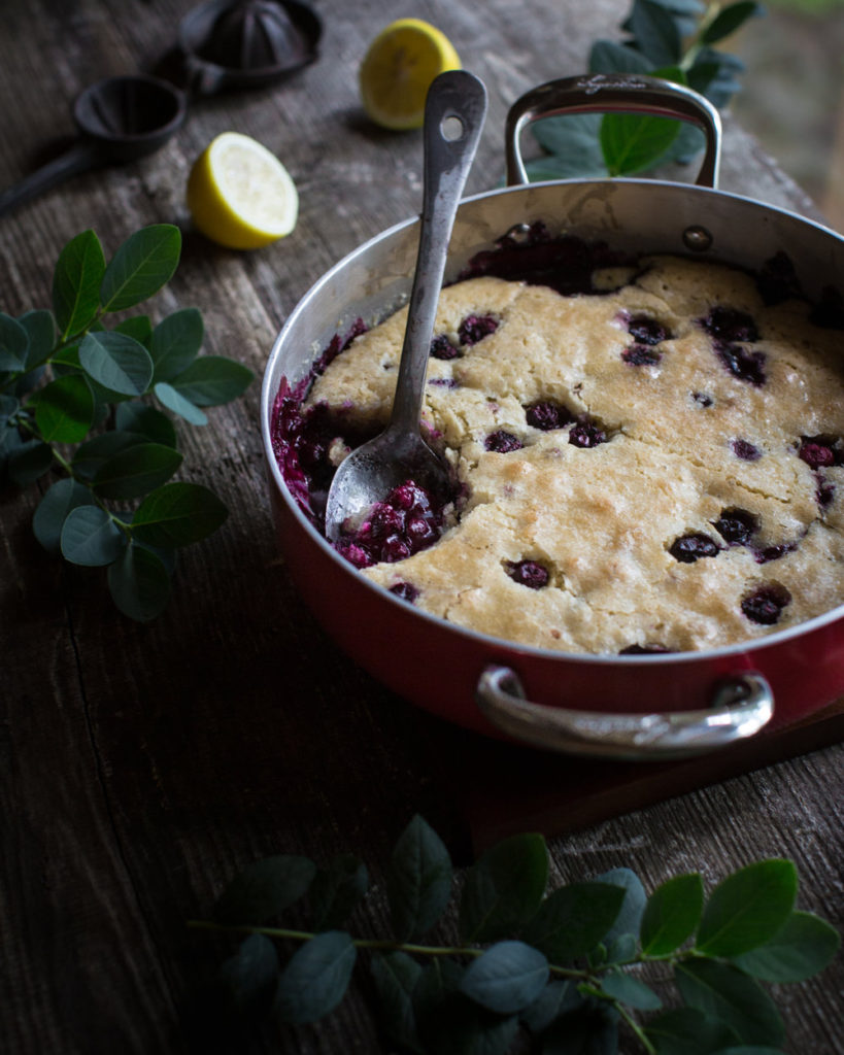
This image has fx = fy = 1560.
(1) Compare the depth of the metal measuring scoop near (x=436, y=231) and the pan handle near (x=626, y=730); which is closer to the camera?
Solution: pan handle
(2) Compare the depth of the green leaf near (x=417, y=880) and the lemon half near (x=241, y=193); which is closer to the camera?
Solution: green leaf
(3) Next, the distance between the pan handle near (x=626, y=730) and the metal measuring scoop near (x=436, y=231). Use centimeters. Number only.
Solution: 23.6
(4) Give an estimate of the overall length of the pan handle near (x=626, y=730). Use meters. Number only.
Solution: 0.096
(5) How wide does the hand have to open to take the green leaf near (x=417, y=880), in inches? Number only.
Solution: 0.9
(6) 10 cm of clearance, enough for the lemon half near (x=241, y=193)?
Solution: yes
